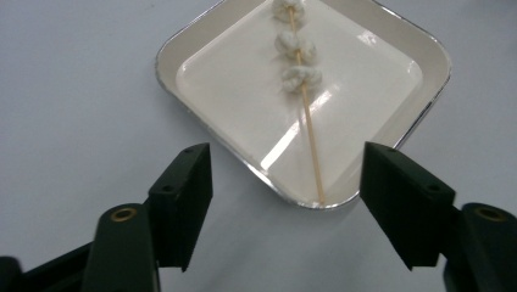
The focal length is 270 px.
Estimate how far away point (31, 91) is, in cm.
17.8
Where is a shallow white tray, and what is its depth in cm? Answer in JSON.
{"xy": [383, 63], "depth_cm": 18.8}
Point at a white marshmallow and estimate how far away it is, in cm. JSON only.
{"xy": [300, 74], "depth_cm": 18.2}
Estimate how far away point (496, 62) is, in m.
0.192
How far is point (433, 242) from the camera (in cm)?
6.9
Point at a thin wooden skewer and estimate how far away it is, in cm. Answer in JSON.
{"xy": [320, 184], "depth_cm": 15.4}
